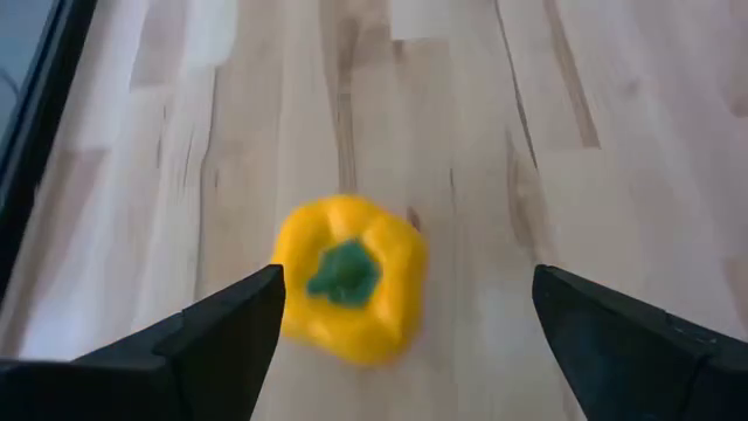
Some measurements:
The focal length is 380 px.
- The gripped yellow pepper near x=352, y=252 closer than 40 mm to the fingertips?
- No
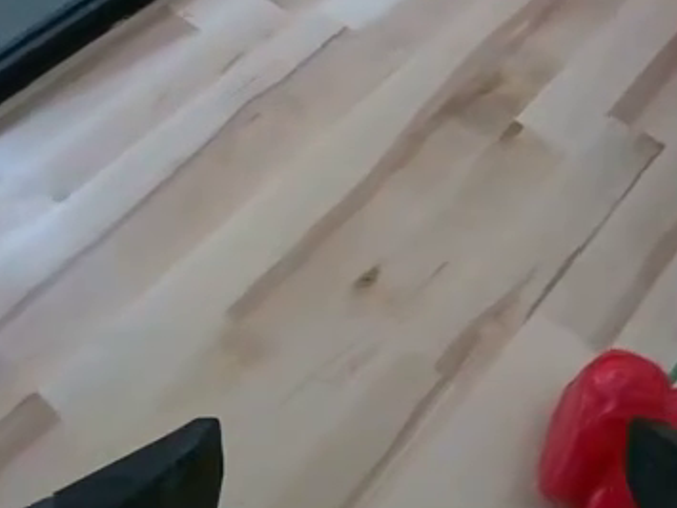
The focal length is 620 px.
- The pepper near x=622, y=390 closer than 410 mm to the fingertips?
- Yes
